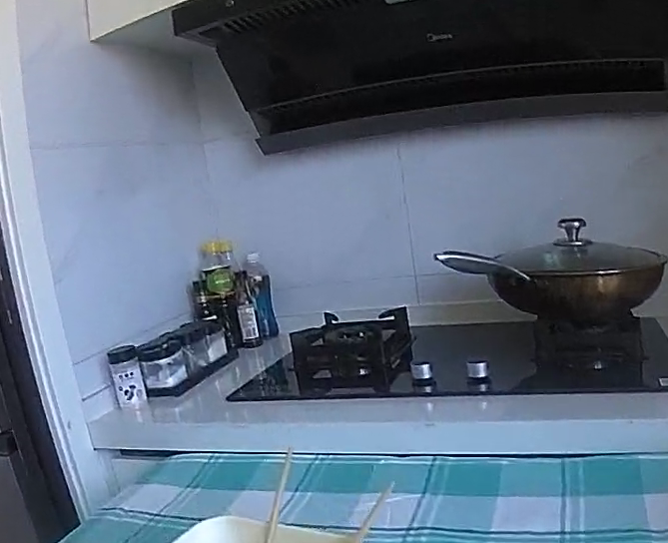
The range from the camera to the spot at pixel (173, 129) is five feet.
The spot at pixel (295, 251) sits five feet from the camera.
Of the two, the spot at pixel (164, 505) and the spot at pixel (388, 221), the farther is the spot at pixel (388, 221).
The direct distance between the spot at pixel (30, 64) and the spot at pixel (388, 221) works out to three feet.
